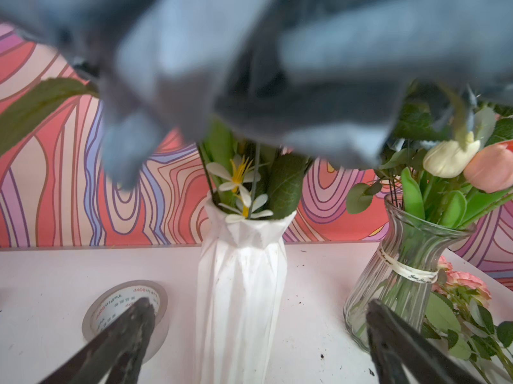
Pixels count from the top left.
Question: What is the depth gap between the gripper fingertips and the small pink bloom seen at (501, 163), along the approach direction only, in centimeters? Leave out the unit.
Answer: 10.6

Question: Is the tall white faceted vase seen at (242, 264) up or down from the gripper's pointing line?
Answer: down

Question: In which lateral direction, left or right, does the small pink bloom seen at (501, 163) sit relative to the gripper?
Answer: right

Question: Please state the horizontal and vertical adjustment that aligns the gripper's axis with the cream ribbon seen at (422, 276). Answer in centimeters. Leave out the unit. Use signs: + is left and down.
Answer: (-21.0, 12.7)

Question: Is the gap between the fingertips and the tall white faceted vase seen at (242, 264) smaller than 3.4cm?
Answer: No.

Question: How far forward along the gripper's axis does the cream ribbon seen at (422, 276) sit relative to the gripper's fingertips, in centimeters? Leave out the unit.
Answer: 13.3

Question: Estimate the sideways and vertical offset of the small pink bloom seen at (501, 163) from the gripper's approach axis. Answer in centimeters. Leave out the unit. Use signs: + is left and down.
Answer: (-20.4, -2.5)

